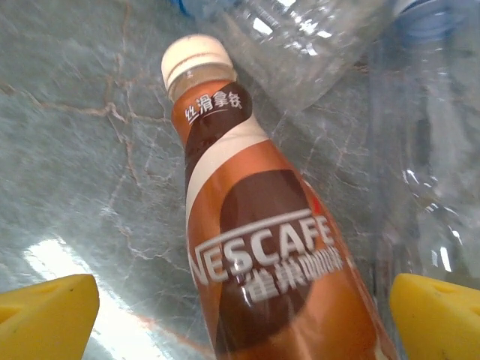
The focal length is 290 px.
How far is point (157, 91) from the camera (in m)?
0.15
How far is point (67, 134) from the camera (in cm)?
15.1
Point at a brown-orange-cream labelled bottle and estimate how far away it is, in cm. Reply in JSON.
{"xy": [283, 295], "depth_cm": 8.0}
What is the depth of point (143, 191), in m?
0.15
